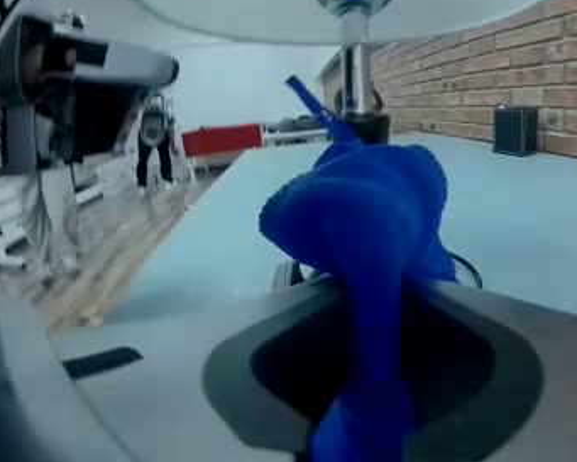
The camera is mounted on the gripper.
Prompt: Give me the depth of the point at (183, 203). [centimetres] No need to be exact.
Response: The z-distance from the camera to the point at (183, 203) is 323 cm.

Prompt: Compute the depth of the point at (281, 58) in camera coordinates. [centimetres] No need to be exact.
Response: The camera sees the point at (281, 58) at a depth of 378 cm.

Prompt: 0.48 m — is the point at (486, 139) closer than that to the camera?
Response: Nope

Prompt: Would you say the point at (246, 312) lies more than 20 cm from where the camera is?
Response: Nope

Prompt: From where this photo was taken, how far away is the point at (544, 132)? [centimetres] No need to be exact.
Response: Relative to the camera, the point at (544, 132) sits at a depth of 40 cm.

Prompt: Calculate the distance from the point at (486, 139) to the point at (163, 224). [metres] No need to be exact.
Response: distance from the point at (486, 139) to the point at (163, 224) is roughly 2.84 m

